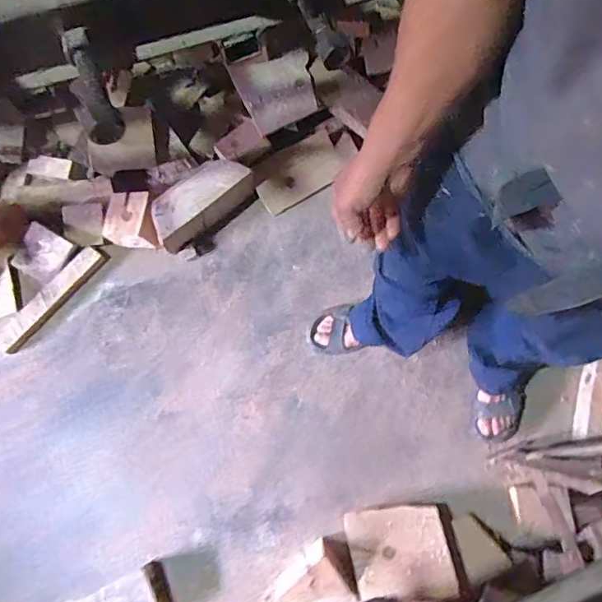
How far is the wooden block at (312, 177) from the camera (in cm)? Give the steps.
Edge pixels: (257, 195), (355, 141)
Physical size ≈ 30.6 cm
Size in the image = sqrt((355 - 257)^2 + (195 - 141)^2) = 112 px
Focal length ≈ 520 px
Distance = focal length * physical size / size in the image = 520 * 30.6 / 112 = 142.1 cm
